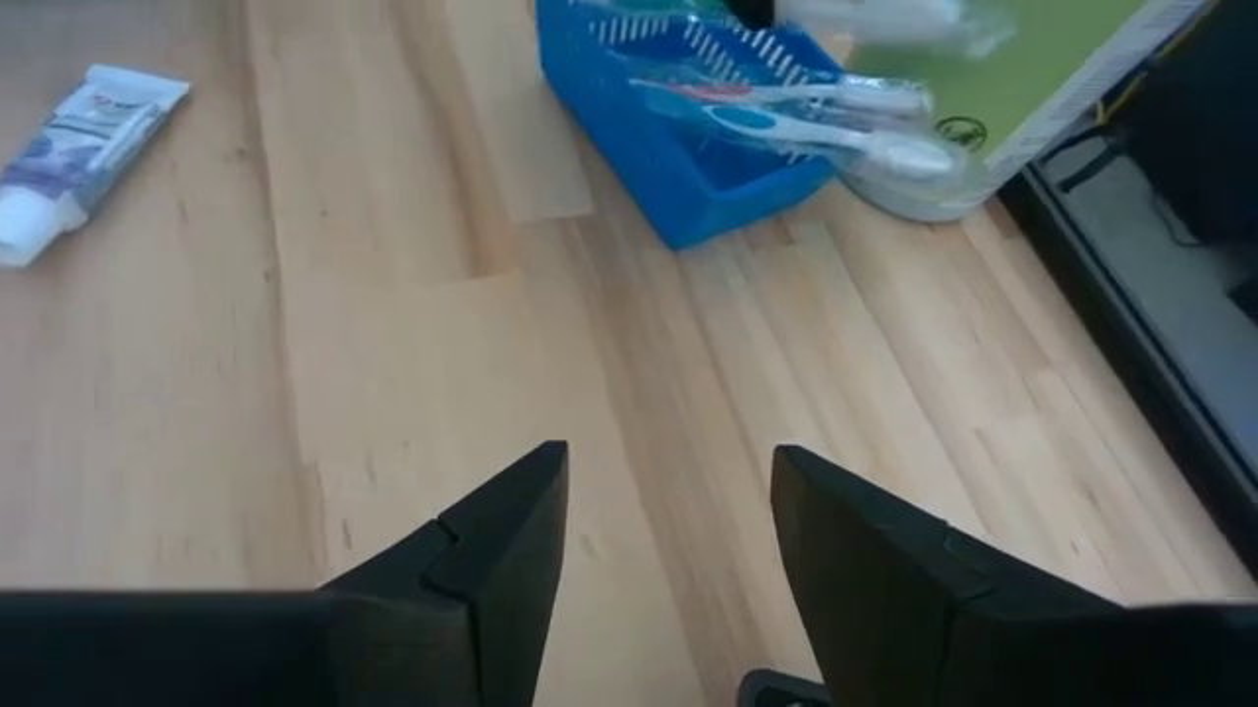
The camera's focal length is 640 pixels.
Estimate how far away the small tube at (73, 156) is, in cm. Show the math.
Physical size ≈ 3.0 cm
Opposite edges: (41, 129), (108, 186)
Apparent size = sqrt((108 - 41)^2 + (186 - 129)^2) = 88 px
Depth = focal length * physical size / apparent size = 640 * 3.0 / 88 = 21.8 cm
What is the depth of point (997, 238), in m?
0.36
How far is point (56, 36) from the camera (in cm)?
26.5
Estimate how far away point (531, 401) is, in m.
0.24
